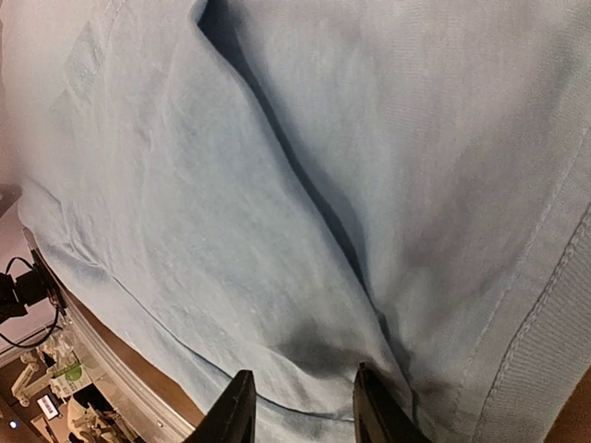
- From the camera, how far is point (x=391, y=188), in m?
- 0.066 m
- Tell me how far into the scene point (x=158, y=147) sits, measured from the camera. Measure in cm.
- 10.8 cm
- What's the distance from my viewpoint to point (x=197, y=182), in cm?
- 10.0 cm
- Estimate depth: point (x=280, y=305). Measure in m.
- 0.096 m
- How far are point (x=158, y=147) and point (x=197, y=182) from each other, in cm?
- 2.6 cm
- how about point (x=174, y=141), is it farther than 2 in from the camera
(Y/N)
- Y
